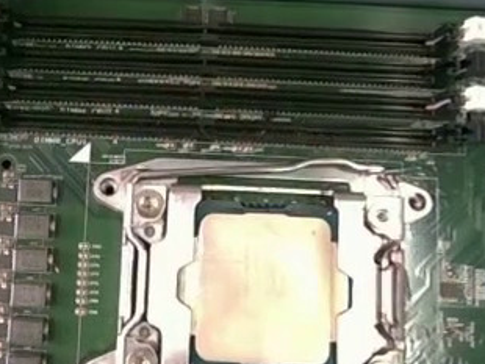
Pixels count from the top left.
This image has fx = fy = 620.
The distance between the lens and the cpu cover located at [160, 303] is 178 mm.
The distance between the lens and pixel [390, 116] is 201 mm.
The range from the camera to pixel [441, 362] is 195 mm.
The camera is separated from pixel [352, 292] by 186 mm.
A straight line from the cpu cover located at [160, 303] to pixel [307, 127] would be 70 mm long.
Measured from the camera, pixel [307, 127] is 195 mm away.
